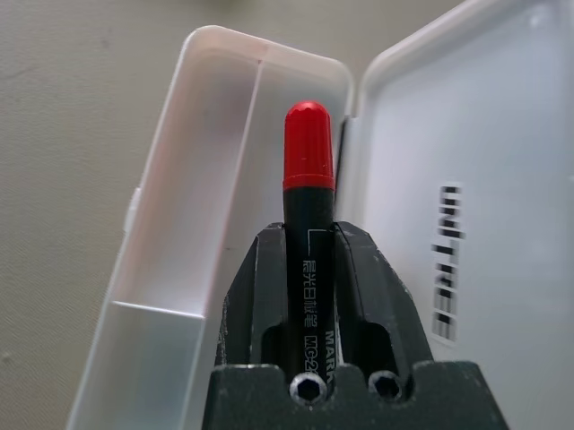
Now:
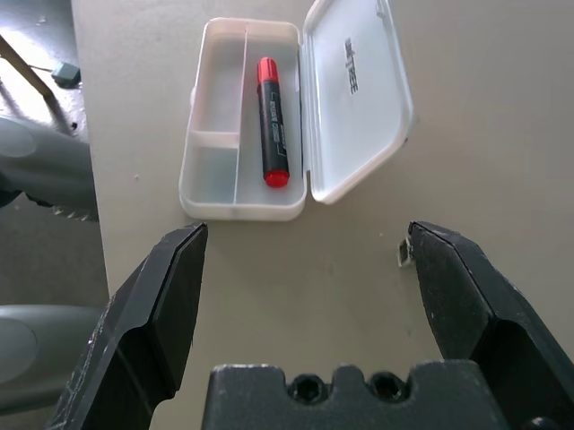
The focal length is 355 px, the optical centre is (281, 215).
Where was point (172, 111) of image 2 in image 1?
[99, 213]
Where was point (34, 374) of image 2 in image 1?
out of view
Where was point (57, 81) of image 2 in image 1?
out of view
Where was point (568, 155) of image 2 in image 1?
out of view
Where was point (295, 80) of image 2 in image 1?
hidden
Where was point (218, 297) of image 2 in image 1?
out of view
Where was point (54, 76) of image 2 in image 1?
out of view
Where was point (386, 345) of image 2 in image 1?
out of view
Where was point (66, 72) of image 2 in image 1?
out of view
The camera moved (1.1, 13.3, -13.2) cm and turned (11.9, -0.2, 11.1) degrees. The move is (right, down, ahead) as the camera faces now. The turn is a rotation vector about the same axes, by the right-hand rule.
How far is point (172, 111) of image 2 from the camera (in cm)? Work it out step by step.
In image 1: (99, 213)
Lens distortion: small
Without the rotation = (99, 213) rotated by (-11.9, 0.2, -11.1) degrees = (105, 324)
Disparity in y = 324 − 111 = 213 px
Pixels from centre = 324 − 215 = 109 px
Depth = (focal length × move down − pixels from centre × move ahead) ÷ disparity = (355 × 13.3 − 109 × (-13.2)) ÷ 213 = (4721.5 − (-1438.8)) ÷ 213 = 6160.3 ÷ 213 = 28.9 cm
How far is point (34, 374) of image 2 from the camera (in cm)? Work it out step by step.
In image 1: out of view, so can't triangulate
Estimated depth ≈ 31.7 cm
